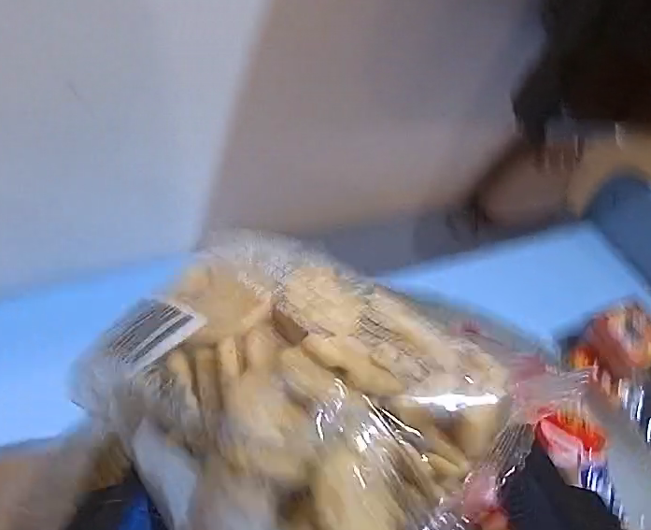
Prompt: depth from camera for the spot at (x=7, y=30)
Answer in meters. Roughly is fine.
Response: 0.17 meters

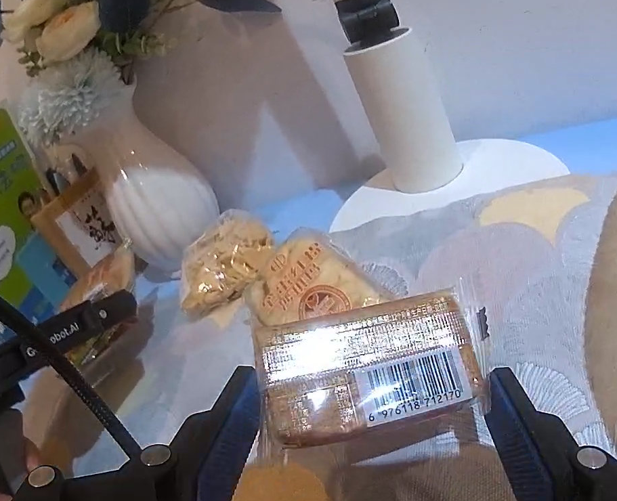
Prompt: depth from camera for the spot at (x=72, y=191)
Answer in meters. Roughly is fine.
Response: 0.38 meters

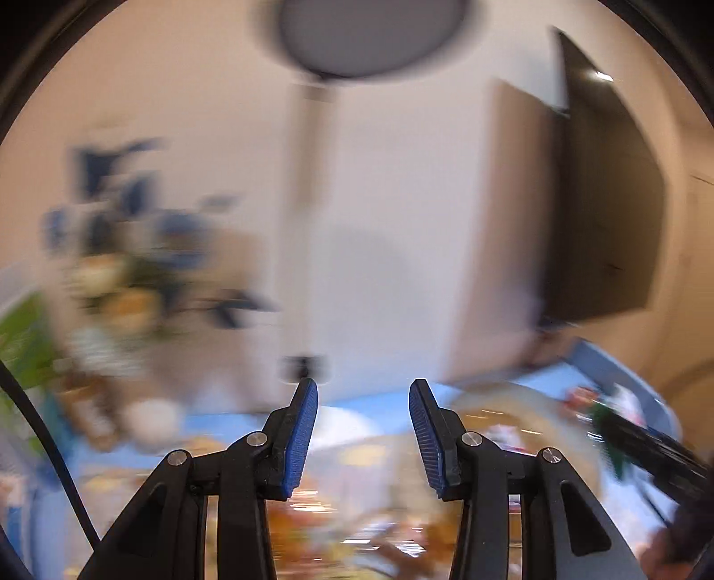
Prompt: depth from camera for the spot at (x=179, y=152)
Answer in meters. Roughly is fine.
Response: 0.18 meters

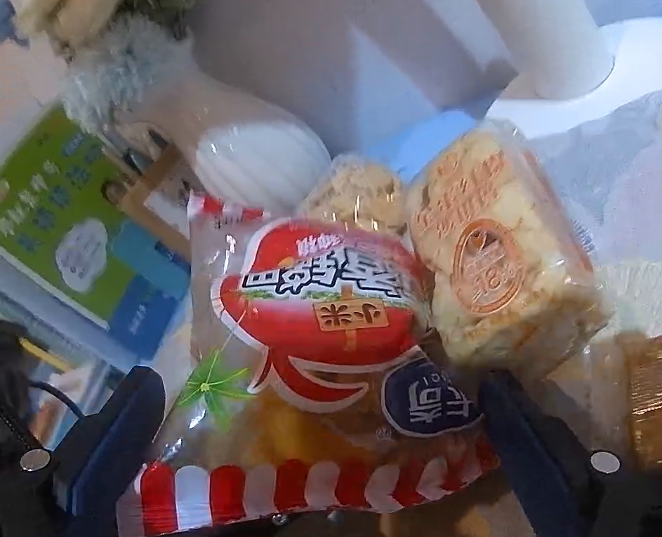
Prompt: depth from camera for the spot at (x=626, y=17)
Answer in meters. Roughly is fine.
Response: 0.18 meters

